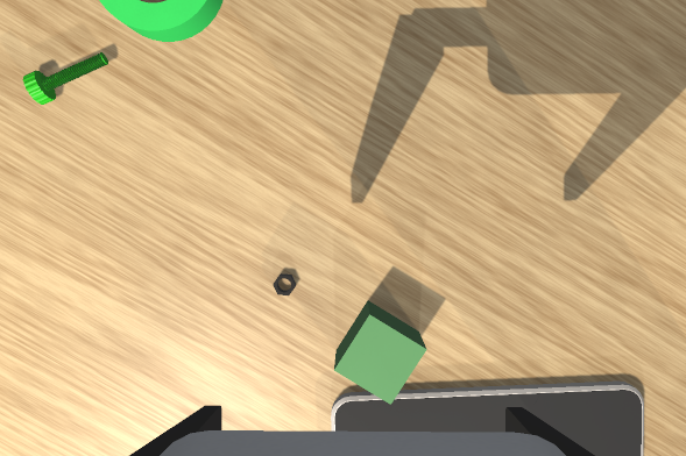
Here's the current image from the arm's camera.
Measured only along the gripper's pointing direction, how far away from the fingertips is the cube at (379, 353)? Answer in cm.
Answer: 8.0 centimetres.
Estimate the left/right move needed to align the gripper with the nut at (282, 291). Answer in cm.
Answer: Left by 3.9 centimetres.
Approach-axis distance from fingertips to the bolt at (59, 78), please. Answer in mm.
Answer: 86 millimetres.
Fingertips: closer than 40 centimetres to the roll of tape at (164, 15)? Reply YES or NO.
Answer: YES.
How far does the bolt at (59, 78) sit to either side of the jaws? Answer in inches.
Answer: Left by 5.5 inches.
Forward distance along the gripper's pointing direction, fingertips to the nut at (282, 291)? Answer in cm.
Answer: 10.3 centimetres.
